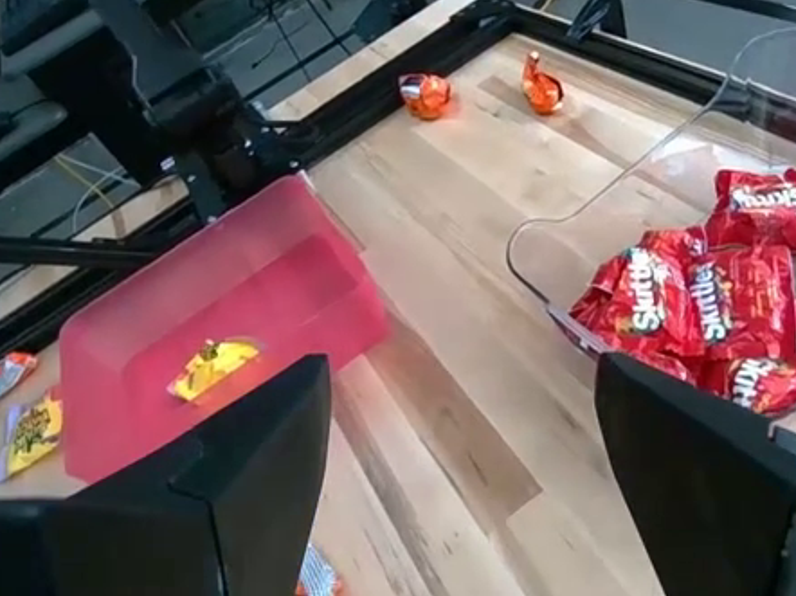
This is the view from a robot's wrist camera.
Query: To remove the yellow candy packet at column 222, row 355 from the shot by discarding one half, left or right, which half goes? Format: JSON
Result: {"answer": "left"}
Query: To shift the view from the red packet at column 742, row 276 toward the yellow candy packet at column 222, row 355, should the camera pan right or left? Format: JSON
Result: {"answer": "left"}
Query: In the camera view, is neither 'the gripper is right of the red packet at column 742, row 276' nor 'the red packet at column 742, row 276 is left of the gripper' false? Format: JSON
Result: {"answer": "no"}
